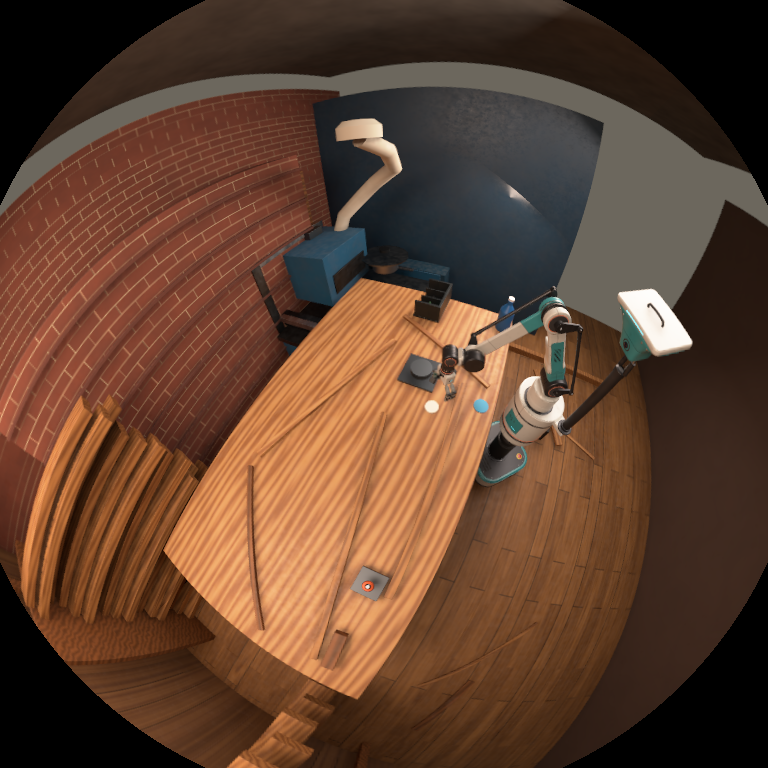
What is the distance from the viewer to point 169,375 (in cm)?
120.5

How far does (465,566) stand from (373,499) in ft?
3.69

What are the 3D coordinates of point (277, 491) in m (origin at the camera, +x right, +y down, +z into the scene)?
(-0.545, 0.551, 1.151)

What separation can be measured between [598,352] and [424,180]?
304.6 centimetres

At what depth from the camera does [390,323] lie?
5.869 feet

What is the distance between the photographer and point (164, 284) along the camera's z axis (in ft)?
3.21

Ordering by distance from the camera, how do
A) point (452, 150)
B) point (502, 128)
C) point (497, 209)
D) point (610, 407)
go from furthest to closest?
point (610, 407) → point (497, 209) → point (452, 150) → point (502, 128)

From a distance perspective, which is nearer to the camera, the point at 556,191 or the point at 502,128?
the point at 502,128

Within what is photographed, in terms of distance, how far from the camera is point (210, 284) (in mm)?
1282

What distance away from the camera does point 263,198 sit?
1323mm

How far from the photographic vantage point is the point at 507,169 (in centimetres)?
150.2

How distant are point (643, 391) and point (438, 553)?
140.54 inches

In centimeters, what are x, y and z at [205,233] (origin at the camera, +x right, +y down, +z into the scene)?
(-107.3, -90.5, 108.1)

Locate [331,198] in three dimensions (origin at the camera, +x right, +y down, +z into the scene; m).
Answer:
(-0.638, -2.253, 2.487)

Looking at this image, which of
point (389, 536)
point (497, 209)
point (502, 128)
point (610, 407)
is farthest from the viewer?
point (610, 407)

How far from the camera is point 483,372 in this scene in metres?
1.50

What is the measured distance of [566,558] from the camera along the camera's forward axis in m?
1.39

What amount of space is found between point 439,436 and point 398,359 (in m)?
0.56

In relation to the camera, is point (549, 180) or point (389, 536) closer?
point (389, 536)

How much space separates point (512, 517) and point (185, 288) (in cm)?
281.7

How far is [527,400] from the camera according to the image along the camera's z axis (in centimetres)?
117.4

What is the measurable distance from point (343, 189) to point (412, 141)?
102.5 cm
